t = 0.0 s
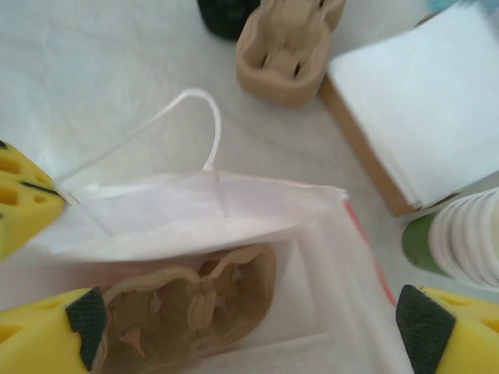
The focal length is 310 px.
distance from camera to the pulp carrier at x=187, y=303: 285 mm.
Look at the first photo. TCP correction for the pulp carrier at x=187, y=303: 57 mm to the left, 150 mm down.
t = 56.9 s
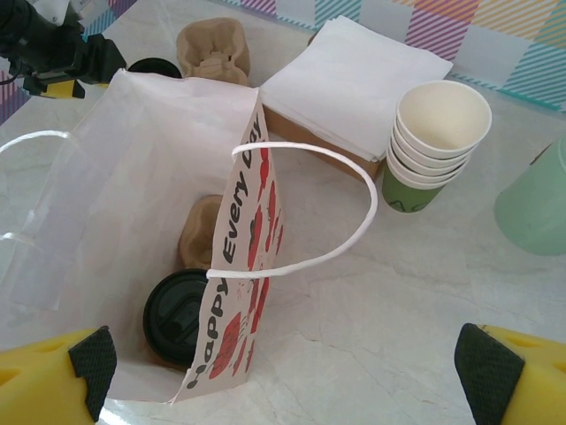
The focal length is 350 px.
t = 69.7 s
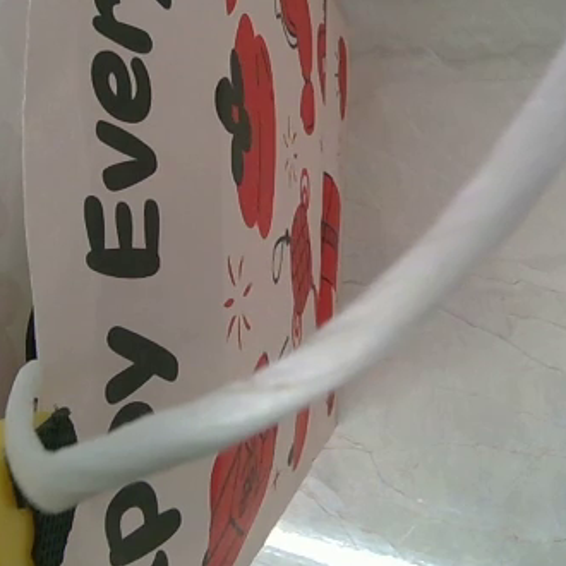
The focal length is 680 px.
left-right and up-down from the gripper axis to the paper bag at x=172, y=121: 30 mm to the left, 32 mm up.
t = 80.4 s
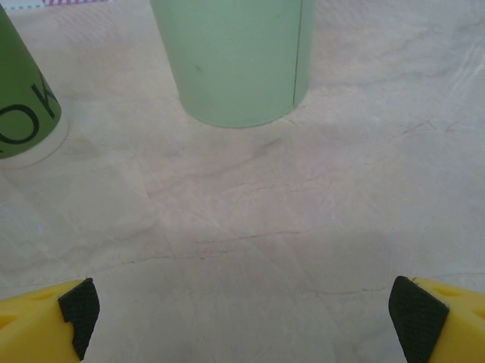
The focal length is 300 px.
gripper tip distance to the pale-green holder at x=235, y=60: 133 mm.
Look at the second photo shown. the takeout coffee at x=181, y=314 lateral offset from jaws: 93 mm to the left.
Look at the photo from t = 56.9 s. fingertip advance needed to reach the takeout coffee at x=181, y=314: 179 mm.
